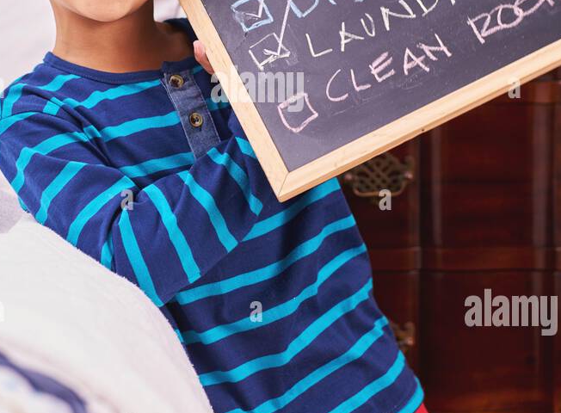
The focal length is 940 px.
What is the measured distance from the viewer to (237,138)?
0.89 metres

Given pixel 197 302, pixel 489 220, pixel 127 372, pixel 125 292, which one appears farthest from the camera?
pixel 489 220

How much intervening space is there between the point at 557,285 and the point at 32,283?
1033 millimetres

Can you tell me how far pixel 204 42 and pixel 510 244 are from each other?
0.79 meters

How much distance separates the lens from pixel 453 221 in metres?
1.53

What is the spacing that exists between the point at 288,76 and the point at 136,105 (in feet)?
0.54

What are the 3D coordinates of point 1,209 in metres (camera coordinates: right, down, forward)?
(-0.33, 0.00, 1.09)

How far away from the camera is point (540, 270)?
155 cm

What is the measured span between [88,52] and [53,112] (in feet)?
0.33

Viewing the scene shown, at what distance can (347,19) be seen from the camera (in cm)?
96

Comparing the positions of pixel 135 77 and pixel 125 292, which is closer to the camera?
pixel 125 292

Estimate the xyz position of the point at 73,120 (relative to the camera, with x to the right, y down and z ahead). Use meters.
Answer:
(-0.21, -0.09, 0.93)

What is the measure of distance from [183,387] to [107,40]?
40 centimetres

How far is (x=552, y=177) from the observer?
1.53 metres

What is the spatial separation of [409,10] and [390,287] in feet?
2.21

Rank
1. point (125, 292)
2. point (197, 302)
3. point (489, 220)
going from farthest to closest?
point (489, 220) > point (197, 302) > point (125, 292)

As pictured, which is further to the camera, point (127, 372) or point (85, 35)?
point (85, 35)

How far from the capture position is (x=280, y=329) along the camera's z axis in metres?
0.99

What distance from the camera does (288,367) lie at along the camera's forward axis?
0.99 meters

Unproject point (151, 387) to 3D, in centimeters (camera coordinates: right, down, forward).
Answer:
(-10, 13, 71)

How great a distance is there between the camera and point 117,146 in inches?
37.3

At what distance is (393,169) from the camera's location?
151 centimetres

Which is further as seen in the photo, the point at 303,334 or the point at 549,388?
the point at 549,388
